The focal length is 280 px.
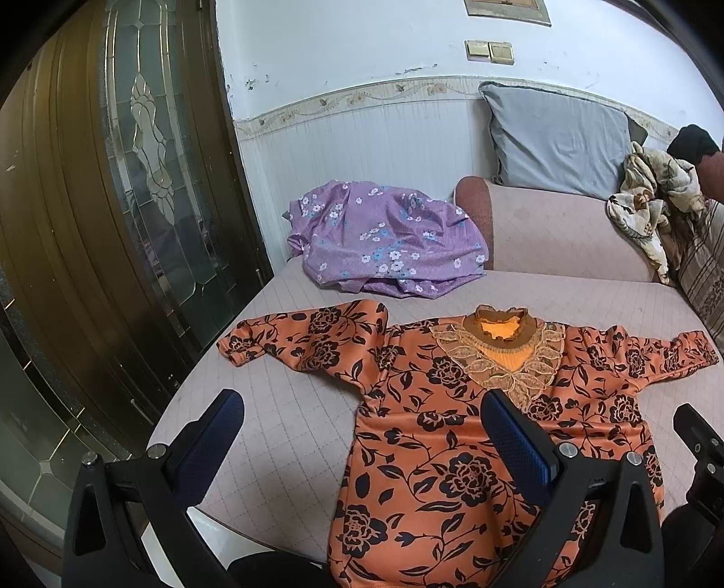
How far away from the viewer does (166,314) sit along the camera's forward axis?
74.1 cm

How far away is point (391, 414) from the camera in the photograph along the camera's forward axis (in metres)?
0.355

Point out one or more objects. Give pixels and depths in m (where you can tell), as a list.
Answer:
- lace collar (480, 368)
- crumpled purple floral garment (385, 240): 0.685 m
- dark glass door (113, 226)

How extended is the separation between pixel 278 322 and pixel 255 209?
2.572 ft

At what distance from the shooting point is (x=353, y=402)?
40.6 centimetres

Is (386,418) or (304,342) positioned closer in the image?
(386,418)

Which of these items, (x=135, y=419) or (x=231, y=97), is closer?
(x=135, y=419)

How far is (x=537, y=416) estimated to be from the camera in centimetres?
32.1

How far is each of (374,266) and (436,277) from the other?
150mm

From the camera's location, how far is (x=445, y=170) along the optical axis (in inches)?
34.34

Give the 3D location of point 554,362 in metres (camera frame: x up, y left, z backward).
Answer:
(-0.090, -0.340, -0.393)

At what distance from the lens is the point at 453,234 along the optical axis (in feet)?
2.252

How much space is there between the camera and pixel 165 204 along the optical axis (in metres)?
0.687

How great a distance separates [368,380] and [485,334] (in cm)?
24.7

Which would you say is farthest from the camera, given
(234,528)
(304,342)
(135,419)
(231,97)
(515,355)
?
(231,97)

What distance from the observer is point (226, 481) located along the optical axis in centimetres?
30.0

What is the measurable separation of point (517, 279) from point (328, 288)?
1.633 feet

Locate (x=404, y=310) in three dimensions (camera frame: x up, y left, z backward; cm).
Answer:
(0.1, -9.4, -59.3)
